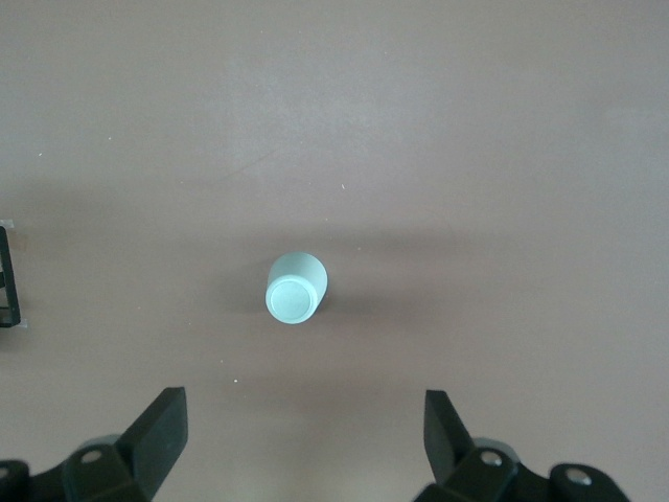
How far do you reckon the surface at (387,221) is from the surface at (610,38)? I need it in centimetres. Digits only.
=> 33.1
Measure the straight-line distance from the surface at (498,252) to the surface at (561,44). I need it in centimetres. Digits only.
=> 25.2
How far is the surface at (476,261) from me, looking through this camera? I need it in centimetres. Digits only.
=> 51.7
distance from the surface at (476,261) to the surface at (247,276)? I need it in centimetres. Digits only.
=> 29.4
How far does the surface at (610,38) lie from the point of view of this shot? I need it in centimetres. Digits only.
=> 46.2
